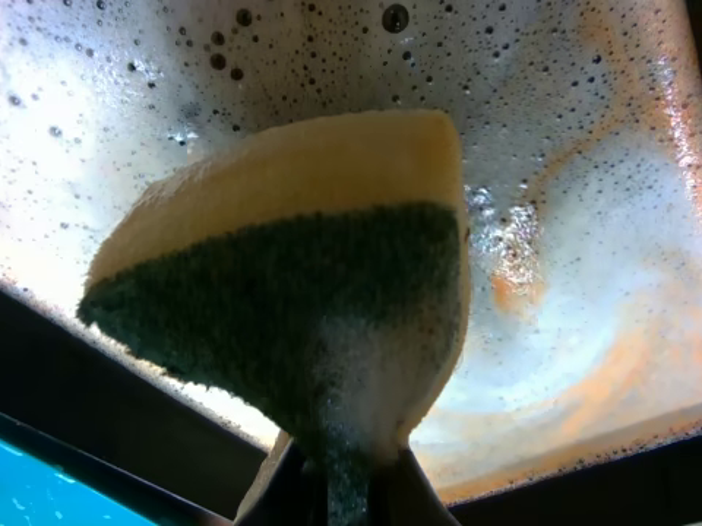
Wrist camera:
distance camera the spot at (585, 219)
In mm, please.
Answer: 124
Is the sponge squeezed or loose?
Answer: Squeezed in the gripper
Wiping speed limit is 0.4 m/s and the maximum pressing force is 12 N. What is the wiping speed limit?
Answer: 0.4 m/s
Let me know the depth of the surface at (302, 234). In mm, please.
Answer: 62
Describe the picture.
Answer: A gripper holds a yellow and dark green sponge over a wet, foamy surface with orange-brown smears, with a bit of bright blue in the lower left corner.
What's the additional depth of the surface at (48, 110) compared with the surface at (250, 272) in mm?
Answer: 40
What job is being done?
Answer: Scrubbing a soapy surface
